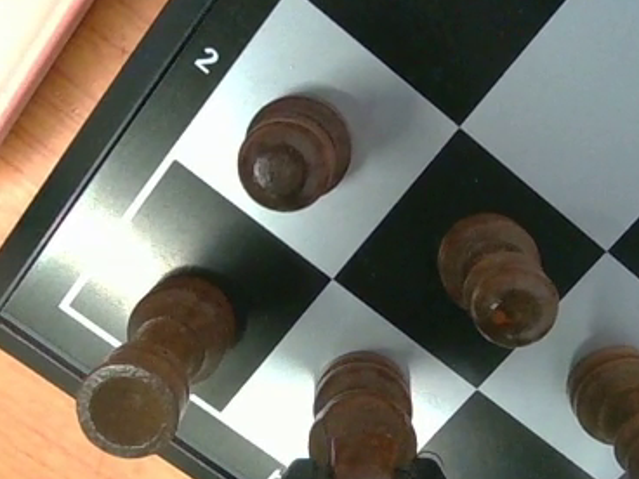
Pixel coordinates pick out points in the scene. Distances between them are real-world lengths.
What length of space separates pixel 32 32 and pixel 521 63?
3.19 inches

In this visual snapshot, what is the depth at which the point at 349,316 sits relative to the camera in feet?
0.372

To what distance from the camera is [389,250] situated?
4.33 inches

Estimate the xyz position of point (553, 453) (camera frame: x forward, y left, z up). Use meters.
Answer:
(0.117, -0.041, -0.038)

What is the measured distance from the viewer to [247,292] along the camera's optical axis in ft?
0.372

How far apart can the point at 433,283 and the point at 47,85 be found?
0.248ft

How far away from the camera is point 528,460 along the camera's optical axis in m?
0.118

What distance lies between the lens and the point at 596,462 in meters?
0.117

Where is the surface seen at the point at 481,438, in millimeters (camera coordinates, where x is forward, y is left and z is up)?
(117, -29, -35)

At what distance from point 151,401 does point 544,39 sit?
7.6cm

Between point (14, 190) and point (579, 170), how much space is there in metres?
0.100

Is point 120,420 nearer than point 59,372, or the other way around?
point 120,420

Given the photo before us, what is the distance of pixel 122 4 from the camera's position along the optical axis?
118 millimetres

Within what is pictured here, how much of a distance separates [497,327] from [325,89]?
4.5 cm

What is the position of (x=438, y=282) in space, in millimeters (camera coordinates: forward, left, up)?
(111, -20, -7)

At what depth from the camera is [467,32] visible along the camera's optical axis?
0.101 m

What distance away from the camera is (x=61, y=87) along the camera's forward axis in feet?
0.403

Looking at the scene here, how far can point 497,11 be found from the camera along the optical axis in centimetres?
10.0

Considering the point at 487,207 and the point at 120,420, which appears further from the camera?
the point at 487,207

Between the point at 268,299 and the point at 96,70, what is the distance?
51 millimetres
